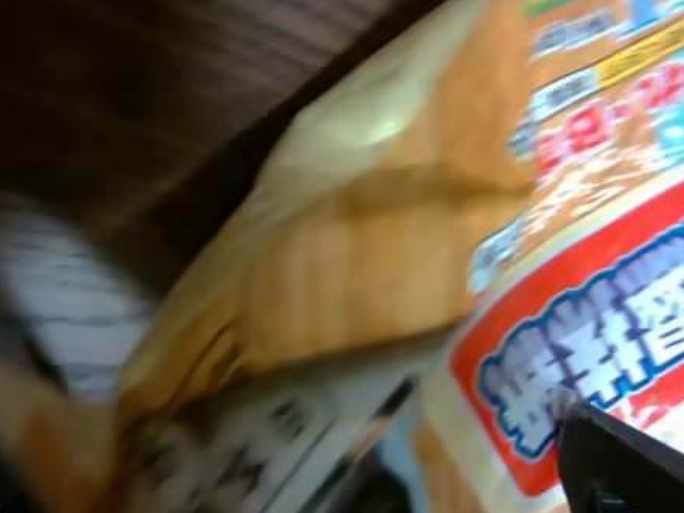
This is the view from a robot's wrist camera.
the spot at (x=123, y=193) z-depth - 7.9 cm
Euclidean distance the spot at (x=101, y=314) to the spot at (x=30, y=187) - 2.6 cm
the spot at (x=101, y=314) z distance from camera - 8.9 cm
lens-to-spot at (x=27, y=288) distance - 8.1 cm
the spot at (x=30, y=187) z-depth - 7.3 cm
farther from camera (the spot at (x=89, y=339) vs the spot at (x=126, y=55)) - the spot at (x=89, y=339)
camera depth of the spot at (x=38, y=322) - 8.5 cm
